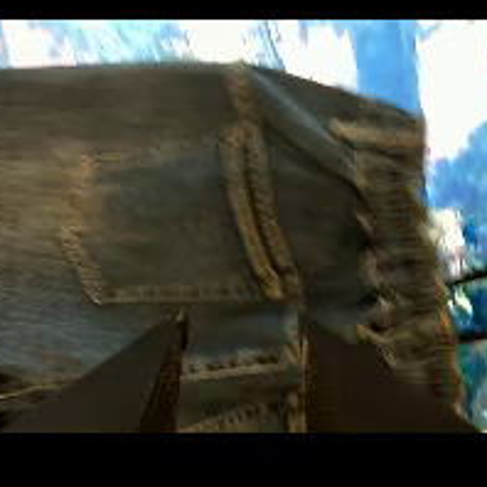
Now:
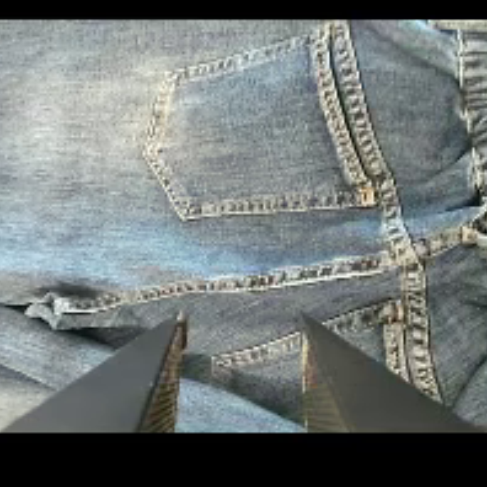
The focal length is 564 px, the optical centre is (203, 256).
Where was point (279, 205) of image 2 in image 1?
[191, 293]
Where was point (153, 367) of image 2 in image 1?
on the gripper
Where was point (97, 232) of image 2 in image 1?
[8, 313]
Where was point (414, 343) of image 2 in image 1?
hidden
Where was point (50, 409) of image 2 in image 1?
on the gripper
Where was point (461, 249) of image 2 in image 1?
[361, 345]
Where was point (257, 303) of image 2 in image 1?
hidden
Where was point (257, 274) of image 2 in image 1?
hidden
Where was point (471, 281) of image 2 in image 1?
hidden
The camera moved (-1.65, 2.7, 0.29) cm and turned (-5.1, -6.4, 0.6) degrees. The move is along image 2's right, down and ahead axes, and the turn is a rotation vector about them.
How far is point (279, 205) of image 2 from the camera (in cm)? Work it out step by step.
Same point in image 1: (191, 293)
Lens distortion: small
Corrected for the turn = (191, 293) rotated by (5.1, 6.4, -0.6) degrees = (254, 243)
Shift in y = 243 - 205 = 38 px
Pixels from centre = 243 - 256 = -13 px
Depth = (focal length * move down - pixels from centre * move ahead) / shift = (564 * 2.7 - (-13) * 0.29) / 38 = (1522.8 - (-3.77)) / 38 = 1526.57 / 38 = 40.2 cm
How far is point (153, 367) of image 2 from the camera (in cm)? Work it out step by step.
Same point in image 1: it moves with the camera, so can't triangulate
Depth by eye: about 13.2 cm
